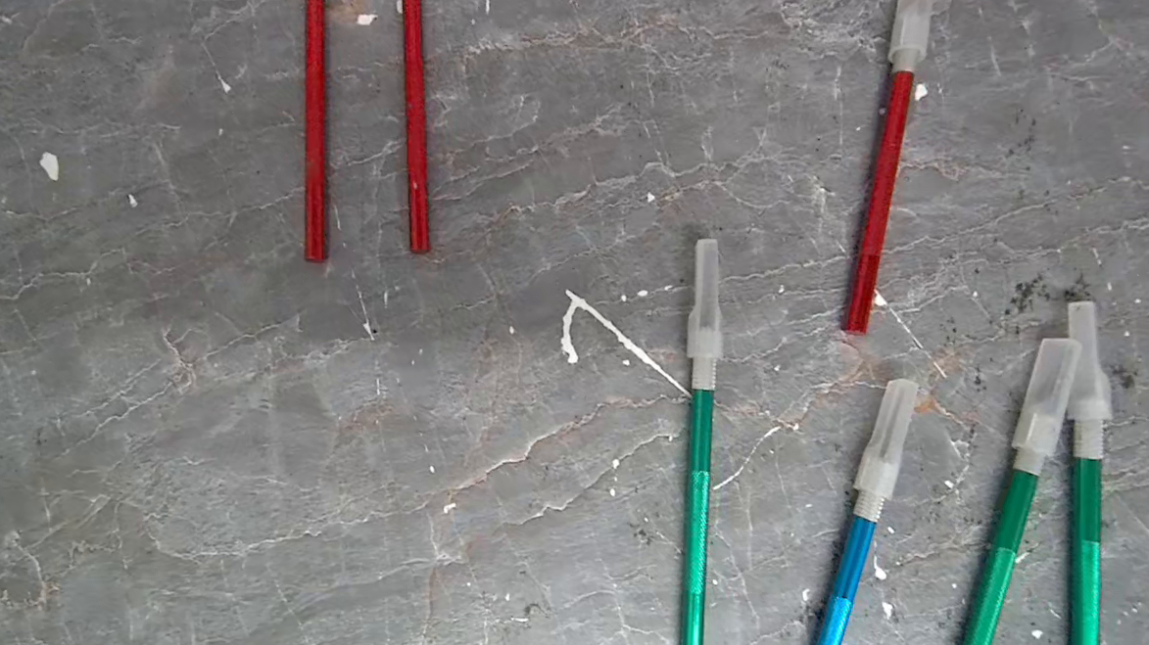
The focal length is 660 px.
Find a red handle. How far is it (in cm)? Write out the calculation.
Pixel: (901, 78)
Edges: (855, 332), (903, 71)
Apparent size = √((903 - 855)² + (332 - 71)²) = 265 px
True size ≈ 9.3 cm
Depth = focal length × true size / apparent size = 660 × 9.3 / 265 = 23.2 cm
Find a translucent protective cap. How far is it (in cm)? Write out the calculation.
Pixel: (1058, 355)
Edges: (1026, 471), (1064, 339)
Apparent size = √((1064 - 1026)² + (471 - 339)²) = 137 px
True size ≈ 4.7 cm
Depth = focal length × true size / apparent size = 660 × 4.7 / 137 = 22.6 cm
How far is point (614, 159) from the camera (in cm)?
25.0
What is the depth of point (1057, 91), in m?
0.25
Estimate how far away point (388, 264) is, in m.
0.25
